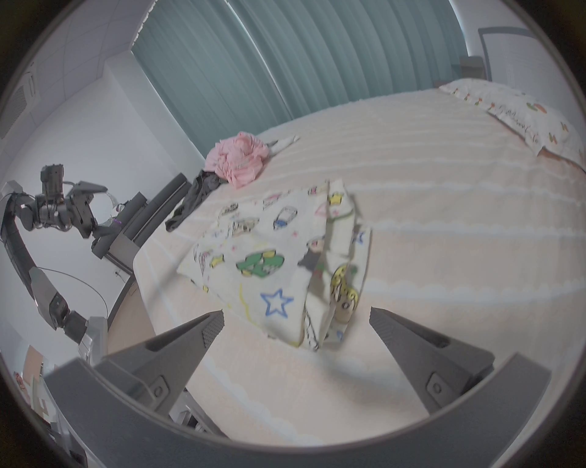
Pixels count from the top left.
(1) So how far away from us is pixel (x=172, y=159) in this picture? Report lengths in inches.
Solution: 70.9 inches
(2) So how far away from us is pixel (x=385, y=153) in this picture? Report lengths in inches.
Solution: 10.5 inches
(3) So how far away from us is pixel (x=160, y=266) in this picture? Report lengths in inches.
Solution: 15.5 inches
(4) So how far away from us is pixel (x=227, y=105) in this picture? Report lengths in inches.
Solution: 55.3 inches
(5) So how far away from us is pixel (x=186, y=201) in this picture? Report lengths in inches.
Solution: 22.8 inches
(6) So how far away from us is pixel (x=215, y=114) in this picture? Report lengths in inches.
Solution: 60.1 inches
